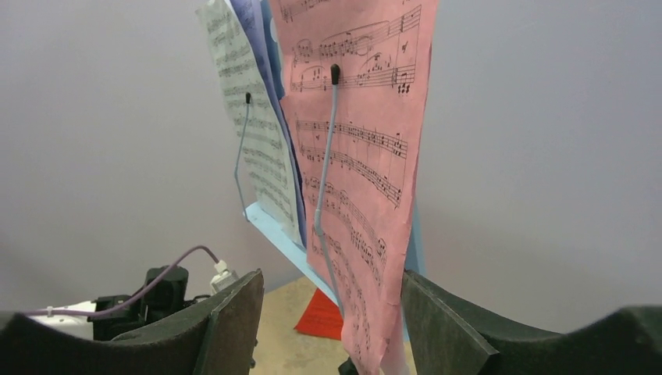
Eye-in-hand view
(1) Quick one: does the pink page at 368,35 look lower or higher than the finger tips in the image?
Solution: higher
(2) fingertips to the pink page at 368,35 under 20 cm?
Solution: yes
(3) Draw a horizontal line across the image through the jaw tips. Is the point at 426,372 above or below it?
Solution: below
